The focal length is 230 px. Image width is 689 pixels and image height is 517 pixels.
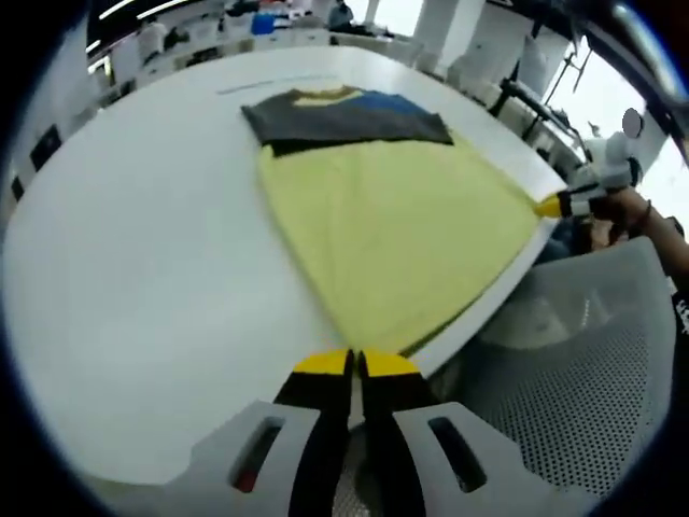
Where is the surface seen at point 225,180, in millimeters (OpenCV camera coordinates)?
(-129, -73, 197)

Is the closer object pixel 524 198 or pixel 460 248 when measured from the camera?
pixel 460 248

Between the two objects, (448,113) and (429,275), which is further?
(448,113)

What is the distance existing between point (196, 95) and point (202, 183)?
1.192 ft

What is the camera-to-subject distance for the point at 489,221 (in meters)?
0.23

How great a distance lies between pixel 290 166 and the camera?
0.22 m

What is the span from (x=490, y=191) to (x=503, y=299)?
162mm

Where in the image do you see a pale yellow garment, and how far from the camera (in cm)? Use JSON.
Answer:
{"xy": [393, 221], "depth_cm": 19.4}

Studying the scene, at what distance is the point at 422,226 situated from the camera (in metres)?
0.20

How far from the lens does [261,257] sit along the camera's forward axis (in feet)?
0.53

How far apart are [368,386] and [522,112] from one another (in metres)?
2.15

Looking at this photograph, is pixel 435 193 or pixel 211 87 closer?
pixel 435 193

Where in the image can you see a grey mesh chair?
[561,366]

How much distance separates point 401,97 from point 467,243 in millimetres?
361

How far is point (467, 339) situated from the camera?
155mm

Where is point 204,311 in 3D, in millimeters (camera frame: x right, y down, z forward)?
(-104, 41, 131)

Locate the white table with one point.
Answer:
(140,248)

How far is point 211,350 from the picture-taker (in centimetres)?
11.9

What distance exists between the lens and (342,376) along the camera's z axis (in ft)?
0.28

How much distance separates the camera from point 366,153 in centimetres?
25.1
